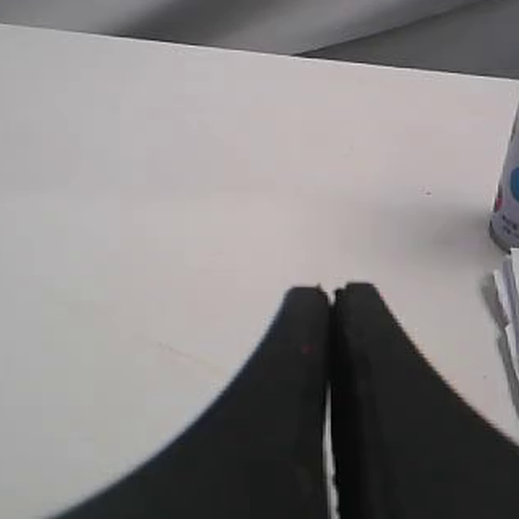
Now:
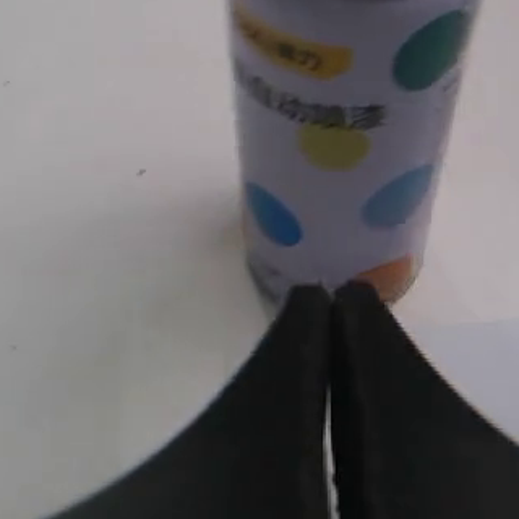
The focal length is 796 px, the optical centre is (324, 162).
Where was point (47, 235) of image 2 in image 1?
[381, 213]
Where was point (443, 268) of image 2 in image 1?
out of view
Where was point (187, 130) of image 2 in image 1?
[450, 185]
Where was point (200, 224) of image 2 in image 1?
[462, 221]
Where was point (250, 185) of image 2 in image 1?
[514, 170]
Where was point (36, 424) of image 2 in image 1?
[388, 276]
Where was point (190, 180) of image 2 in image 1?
[454, 204]
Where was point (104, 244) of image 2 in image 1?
[412, 220]
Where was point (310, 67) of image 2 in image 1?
out of view
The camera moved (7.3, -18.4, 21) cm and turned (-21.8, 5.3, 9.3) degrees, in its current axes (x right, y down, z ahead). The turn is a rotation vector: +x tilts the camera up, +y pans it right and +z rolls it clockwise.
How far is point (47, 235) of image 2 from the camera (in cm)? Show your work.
Match in image 1: (381, 213)
Lens distortion: small
Corrected for the turn = (381, 213) rotated by (21.8, -5.3, -9.3) degrees = (290, -102)
Shift in y = -102 - 235 = -337 px
Pixels from centre = -102 - 162 = -264 px
Depth = (focal length * move down - pixels from centre * move ahead) / shift = (796 * (-18.4) - (-264) * 21) / (-337) = (-14646.4 - (-5544)) / (-337) = -9102.4 / (-337) = 27.0 cm
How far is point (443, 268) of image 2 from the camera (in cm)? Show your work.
Match in image 1: out of view, so can't triangulate
Estimated depth ~ 26.6 cm
